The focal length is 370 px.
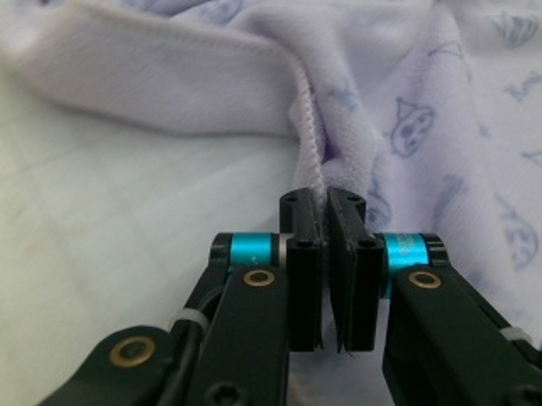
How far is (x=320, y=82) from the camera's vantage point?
11.0 cm

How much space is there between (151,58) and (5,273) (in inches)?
2.85

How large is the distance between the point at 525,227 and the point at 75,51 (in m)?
0.153

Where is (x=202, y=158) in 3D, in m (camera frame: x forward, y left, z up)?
(0.129, 0.024, 0.016)

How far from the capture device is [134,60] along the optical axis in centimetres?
10.6

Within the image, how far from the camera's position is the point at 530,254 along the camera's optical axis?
0.112 metres

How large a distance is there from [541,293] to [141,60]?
0.137 m

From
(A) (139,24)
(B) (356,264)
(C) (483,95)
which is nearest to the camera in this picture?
(B) (356,264)

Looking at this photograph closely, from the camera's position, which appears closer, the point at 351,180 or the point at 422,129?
the point at 351,180

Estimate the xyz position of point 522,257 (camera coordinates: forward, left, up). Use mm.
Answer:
(105, -74, -16)

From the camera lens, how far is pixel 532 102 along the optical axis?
161mm

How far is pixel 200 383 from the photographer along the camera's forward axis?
0.048 metres

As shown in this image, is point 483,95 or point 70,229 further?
point 483,95

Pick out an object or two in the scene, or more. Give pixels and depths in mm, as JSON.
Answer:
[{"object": "hem", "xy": [315, 173], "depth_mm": 102}]

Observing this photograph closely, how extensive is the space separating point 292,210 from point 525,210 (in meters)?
0.097

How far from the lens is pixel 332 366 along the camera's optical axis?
8.4 cm

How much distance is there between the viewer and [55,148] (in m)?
0.126

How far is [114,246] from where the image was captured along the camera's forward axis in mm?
109
